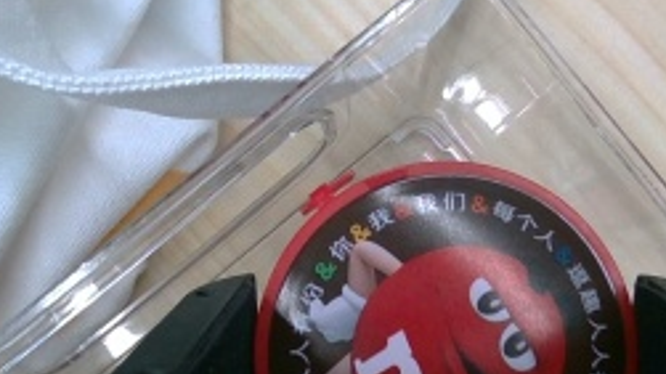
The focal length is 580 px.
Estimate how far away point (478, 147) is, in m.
0.179
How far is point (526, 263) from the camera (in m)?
0.078
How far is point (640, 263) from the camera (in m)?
0.181
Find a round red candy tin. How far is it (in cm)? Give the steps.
Position in the image: (444, 359)
Edges: (258, 354), (632, 354)
Size in the image = 632 − 258 = 374 px
Actual size ≈ 5.1 cm
Depth = focal length × actual size / size in the image = 580 × 5.1 / 374 = 7.9 cm
